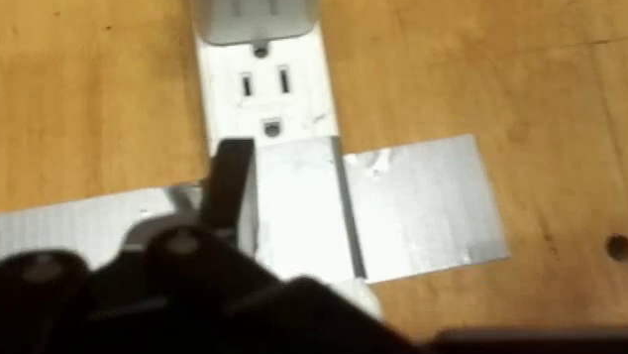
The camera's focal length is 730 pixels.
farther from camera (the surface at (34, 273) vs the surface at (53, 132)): the surface at (53, 132)
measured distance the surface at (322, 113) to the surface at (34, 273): 17.5 cm
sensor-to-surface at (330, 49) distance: 28.7 cm
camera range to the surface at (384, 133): 27.8 cm
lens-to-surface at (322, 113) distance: 26.8 cm
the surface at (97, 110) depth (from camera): 27.8 cm
